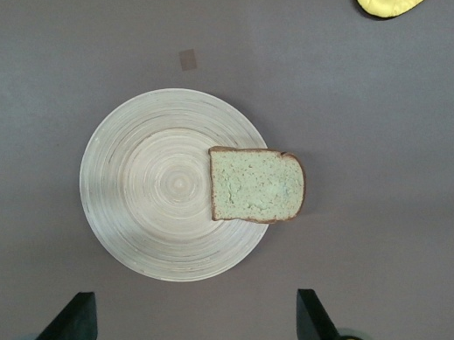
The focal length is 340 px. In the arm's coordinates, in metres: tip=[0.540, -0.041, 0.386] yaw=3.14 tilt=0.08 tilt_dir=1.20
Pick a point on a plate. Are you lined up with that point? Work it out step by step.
Plate: at (143, 180)
Spot straight below the gripper: (219, 171)
Offset right in the picture ≈ -0.123 m
Offset up in the picture ≈ -0.016 m
Picture right, in the arm's axes = (cos(yaw), sin(yaw)) = (cos(3.14), sin(3.14)) = (-1.000, 0.002)
Picture up, in the arm's axes = (-sin(yaw), cos(yaw)) = (-0.002, -1.000)
Move = offset right × picture right + offset up × picture up = -0.123 × (-1.000, 0.002) + (-0.016) × (-0.002, -1.000) = (0.123, 0.016) m
Target = tip + move = (0.540, -0.041) + (0.123, 0.016) = (0.663, -0.025) m
Distance to move = √(0.123² + 0.016²) = 0.124 m
Lined up (within 0.02 m)? 0.124 ≥ 0.02, so no
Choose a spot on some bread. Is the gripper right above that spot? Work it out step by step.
Bread: at (258, 184)
Spot straight below the gripper: (219, 171)
Offset right in the picture ≈ 0.056 m
Offset up in the picture ≈ -0.018 m
Picture right, in the arm's axes = (cos(yaw), sin(yaw)) = (cos(3.14), sin(3.14)) = (-1.000, 0.002)
Picture up, in the arm's axes = (-sin(yaw), cos(yaw)) = (-0.002, -1.000)
Move = offset right × picture right + offset up × picture up = 0.056 × (-1.000, 0.002) + (-0.018) × (-0.002, -1.000) = (-0.056, 0.018) m
Target = tip + move = (0.540, -0.041) + (-0.056, 0.018) = (0.484, -0.023) m
Distance to move = √((-0.056)² + 0.018²) = 0.059 m
Lined up (within 0.02 m)? 0.059 ≥ 0.02, so no
